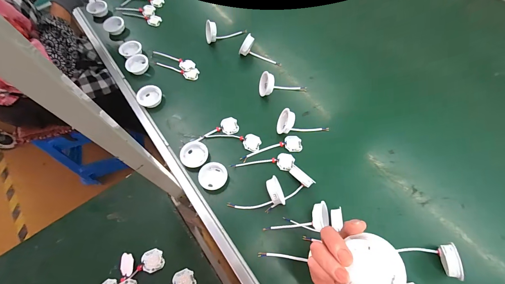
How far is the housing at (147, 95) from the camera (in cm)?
75.2
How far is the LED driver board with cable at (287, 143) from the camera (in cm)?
67.5
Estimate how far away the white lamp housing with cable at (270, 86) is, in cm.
73.9
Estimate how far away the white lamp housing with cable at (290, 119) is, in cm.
66.8
